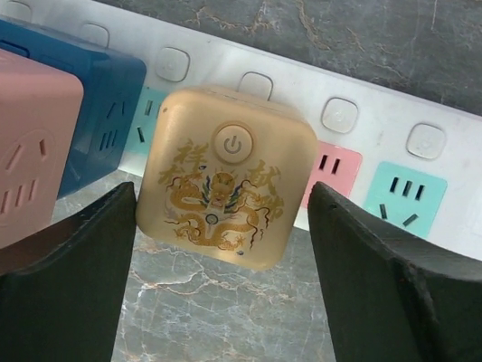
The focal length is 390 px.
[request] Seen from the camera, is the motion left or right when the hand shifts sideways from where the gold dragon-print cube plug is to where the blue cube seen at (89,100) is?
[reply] left
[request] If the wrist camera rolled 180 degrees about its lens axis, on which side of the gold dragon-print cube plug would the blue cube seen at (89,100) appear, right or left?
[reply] right
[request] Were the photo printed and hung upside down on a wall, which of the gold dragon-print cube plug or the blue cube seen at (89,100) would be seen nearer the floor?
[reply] the blue cube
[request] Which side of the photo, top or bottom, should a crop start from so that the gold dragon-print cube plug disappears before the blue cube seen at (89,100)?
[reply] bottom
